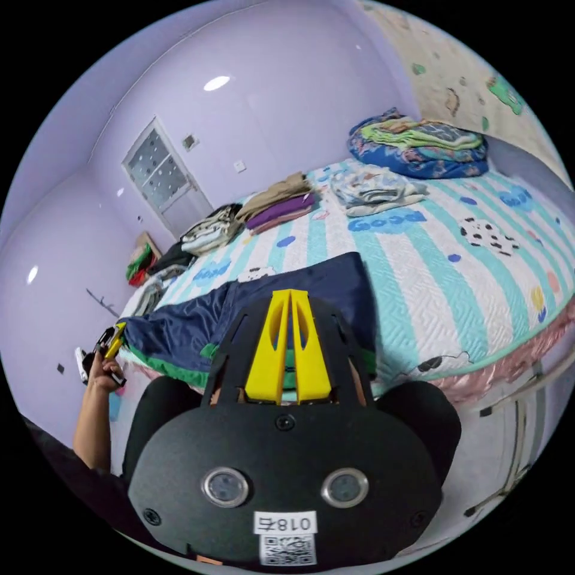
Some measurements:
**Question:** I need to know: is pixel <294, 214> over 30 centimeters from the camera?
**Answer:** Yes.

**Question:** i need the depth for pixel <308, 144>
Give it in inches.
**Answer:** 52.4 inches.

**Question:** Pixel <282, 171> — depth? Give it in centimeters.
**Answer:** 158.7 centimeters.

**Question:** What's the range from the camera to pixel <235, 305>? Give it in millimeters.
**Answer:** 469 millimeters.

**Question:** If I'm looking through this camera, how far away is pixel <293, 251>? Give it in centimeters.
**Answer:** 60.8 centimeters.

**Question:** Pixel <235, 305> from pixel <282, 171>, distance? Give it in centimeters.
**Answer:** 177.4 centimeters.

